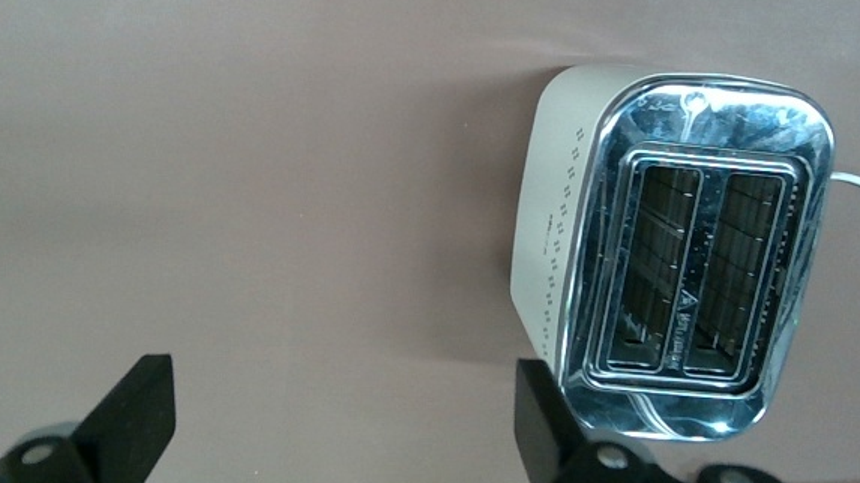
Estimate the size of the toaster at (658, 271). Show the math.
True span ≈ 24.6 cm
Opposite edges: (629, 434), (695, 74)
Span in the image = sqrt((695 - 629)^2 + (434 - 74)^2) = 366 px
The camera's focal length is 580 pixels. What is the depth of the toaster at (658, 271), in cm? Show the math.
Depth = focal length * true span / span in the image = 580 * 24.6 / 366 = 39.0 cm
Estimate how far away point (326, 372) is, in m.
0.583
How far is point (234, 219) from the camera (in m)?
0.551
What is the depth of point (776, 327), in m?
0.376
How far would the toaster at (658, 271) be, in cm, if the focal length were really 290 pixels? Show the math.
Depth = focal length * true span / span in the image = 290 * 24.6 / 366 = 19.5 cm
